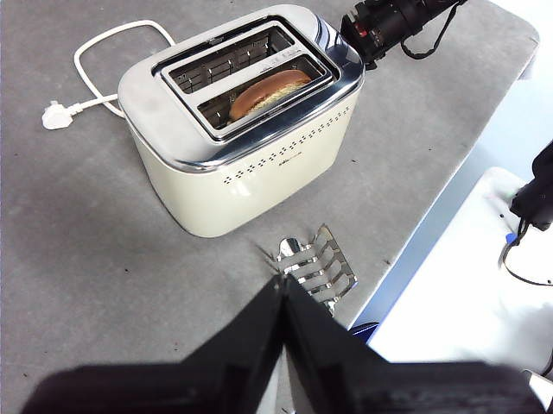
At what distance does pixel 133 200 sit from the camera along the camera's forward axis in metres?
0.524

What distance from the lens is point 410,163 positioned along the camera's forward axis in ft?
1.950

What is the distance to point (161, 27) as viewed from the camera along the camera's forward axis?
66.7 centimetres

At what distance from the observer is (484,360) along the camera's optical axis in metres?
0.475

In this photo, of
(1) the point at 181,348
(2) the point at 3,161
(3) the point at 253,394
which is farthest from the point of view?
(2) the point at 3,161

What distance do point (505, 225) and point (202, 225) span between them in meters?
0.422

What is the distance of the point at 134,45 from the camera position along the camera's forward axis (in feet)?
2.127

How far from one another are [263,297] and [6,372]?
44.9 cm

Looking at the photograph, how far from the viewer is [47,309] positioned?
1.483 ft

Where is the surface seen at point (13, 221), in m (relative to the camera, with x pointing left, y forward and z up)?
(0.340, 0.496, -0.017)

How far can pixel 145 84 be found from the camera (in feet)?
1.270

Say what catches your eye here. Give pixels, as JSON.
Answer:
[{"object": "white power cord", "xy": [78, 61]}]

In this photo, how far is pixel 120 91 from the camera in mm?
383

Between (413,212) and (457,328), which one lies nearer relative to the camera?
(457,328)

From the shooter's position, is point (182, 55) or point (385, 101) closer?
point (182, 55)

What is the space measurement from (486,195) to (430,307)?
201 millimetres

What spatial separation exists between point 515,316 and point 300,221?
0.981 ft

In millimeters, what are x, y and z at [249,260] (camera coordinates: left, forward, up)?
(43, 501, -69)
